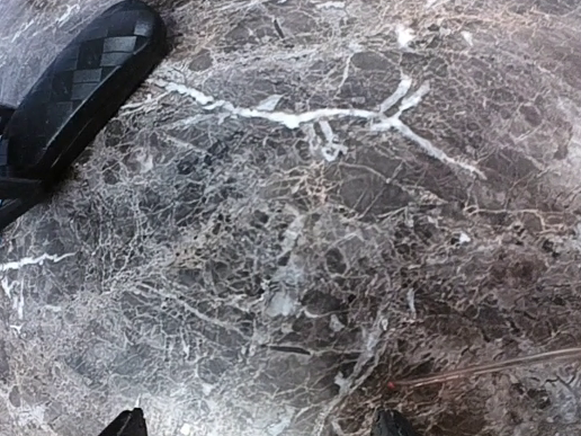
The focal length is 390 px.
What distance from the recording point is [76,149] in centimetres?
22.0

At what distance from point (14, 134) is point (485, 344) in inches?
11.36

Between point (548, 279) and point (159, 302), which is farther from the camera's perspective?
point (159, 302)

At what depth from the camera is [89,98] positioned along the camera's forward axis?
19.9 cm

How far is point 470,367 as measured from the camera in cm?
12.6

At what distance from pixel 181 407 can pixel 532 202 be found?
0.573ft

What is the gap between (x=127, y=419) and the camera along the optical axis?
3.15 inches

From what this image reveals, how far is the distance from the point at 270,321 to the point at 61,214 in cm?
16.1

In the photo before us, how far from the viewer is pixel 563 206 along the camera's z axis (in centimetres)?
12.7

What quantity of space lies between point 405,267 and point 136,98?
0.185m

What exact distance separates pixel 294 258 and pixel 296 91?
8.0cm

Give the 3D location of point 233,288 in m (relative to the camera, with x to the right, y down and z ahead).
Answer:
(-0.025, 0.031, 0.166)

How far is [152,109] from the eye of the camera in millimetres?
212

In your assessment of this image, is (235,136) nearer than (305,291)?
No

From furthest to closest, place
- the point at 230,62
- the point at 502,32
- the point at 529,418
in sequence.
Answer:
1. the point at 230,62
2. the point at 502,32
3. the point at 529,418

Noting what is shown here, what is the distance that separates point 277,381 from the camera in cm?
14.8

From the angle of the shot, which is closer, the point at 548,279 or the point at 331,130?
the point at 548,279

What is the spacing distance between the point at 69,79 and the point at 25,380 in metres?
0.200

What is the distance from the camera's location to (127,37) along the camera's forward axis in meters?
0.195

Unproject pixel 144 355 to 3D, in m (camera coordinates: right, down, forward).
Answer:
(-0.071, 0.068, 0.172)

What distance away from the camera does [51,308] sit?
0.671ft

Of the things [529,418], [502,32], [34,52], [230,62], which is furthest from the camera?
[34,52]

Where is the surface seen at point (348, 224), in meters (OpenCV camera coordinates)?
(0.024, 0.003, 0.156)
